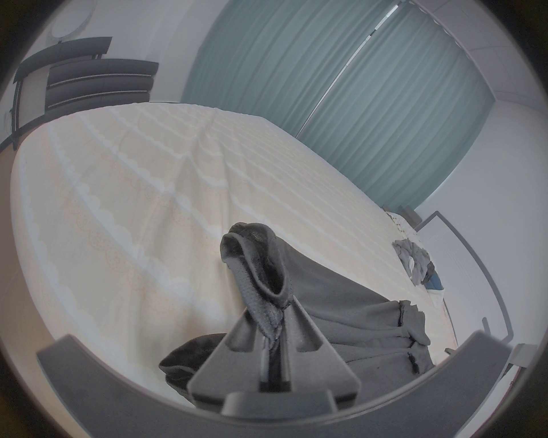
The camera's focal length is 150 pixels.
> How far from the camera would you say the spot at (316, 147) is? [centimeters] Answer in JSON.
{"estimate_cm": 144.5}
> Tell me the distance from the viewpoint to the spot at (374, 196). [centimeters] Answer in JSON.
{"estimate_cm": 154.4}
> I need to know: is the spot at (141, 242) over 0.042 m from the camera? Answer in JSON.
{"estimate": true}
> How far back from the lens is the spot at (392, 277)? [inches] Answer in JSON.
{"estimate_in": 14.2}
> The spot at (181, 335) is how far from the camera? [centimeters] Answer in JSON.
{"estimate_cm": 8.0}
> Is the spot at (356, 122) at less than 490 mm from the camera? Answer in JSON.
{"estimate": false}
